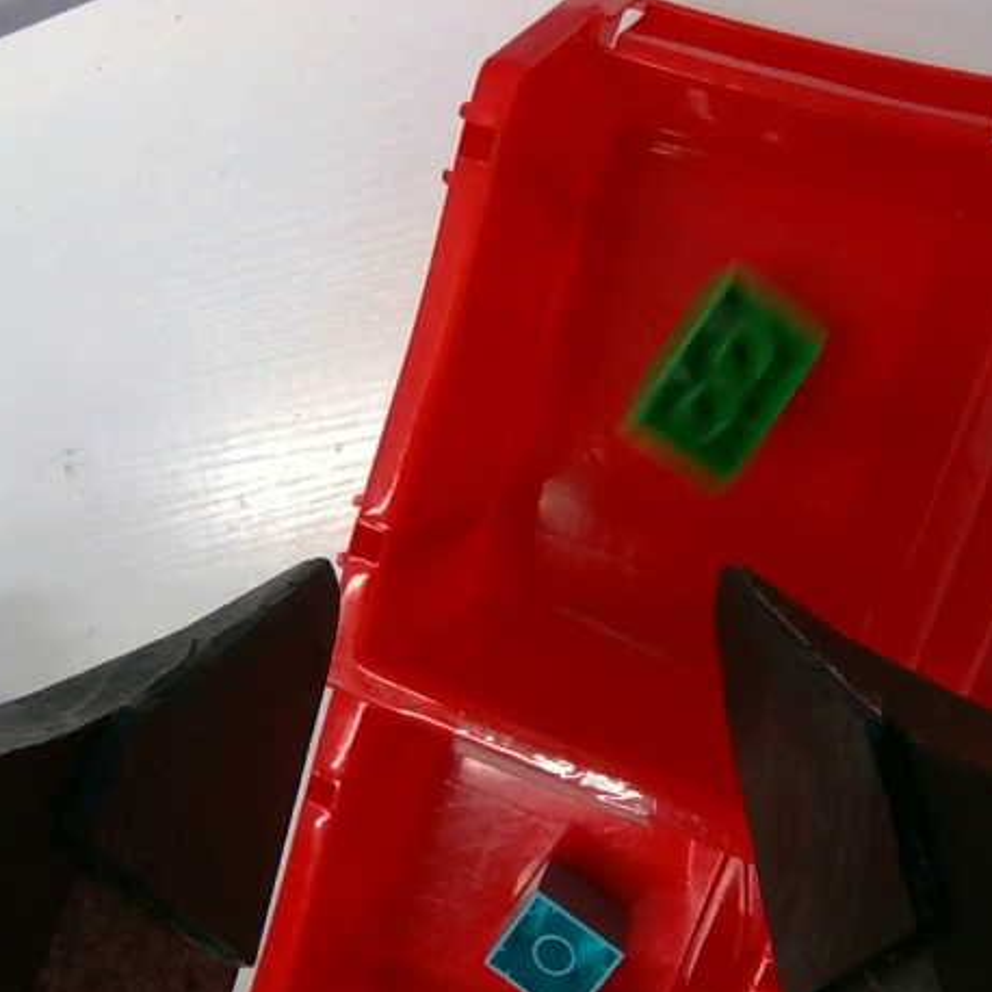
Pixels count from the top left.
- how far ahead of the gripper tips is the green lego located at [726, 377] along its axis
Report lengths in centimetres. Round it. Don't use digits.
- eight centimetres
- What distance along the pointing axis separates the jaws from the red tray located at [423, 408] (centimetres)? Round it. Don't use digits.
- five centimetres
